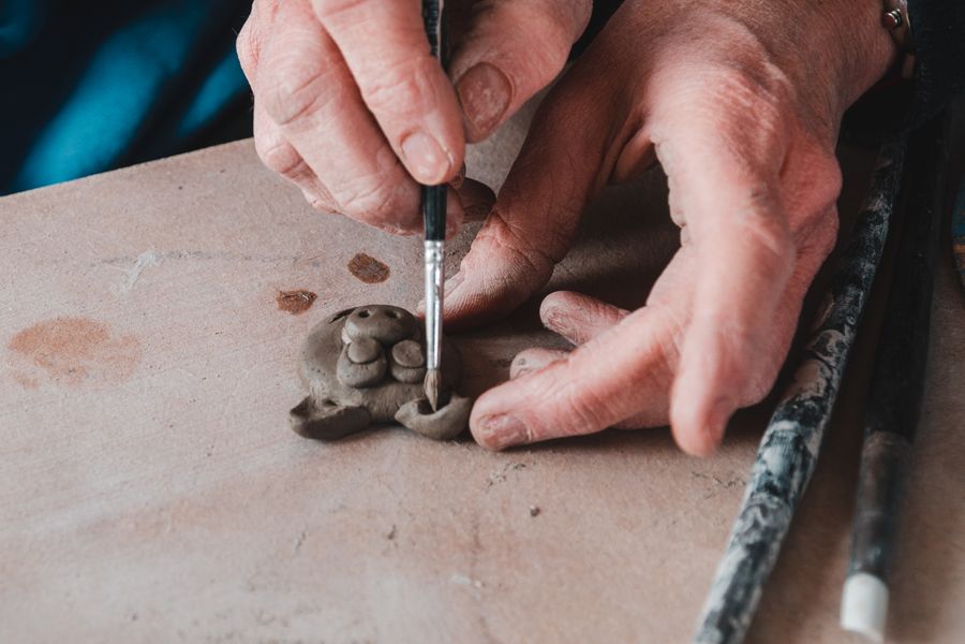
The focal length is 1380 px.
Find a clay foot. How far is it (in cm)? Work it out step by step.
Pixel: (327, 420)
Endpoints: (288, 418), (371, 421)
Apparent span = √((371 − 288)² + (421 − 418)²) = 83 px
Real span ≈ 2.3 cm
Distance from the camera = focal length × real span ÷ apparent span = 1380 × 2.3 ÷ 83 = 38.2 cm
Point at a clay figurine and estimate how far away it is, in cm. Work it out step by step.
Pixel: (374, 377)
Endpoints: (299, 366), (471, 400)
Apparent span = √((471 − 299)² + (400 − 366)²) = 175 px
Real span ≈ 4.9 cm
Distance from the camera = focal length × real span ÷ apparent span = 1380 × 4.9 ÷ 175 = 38.6 cm
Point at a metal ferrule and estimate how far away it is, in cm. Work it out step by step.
Pixel: (434, 299)
Endpoints: (432, 368), (435, 242)
Apparent span = √((435 − 432)² + (368 − 242)²) = 126 px
Real span ≈ 3.5 cm
Distance from the camera = focal length × real span ÷ apparent span = 1380 × 3.5 ÷ 126 = 38.3 cm
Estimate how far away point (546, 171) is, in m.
0.417
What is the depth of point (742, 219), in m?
0.353
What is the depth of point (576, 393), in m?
0.365
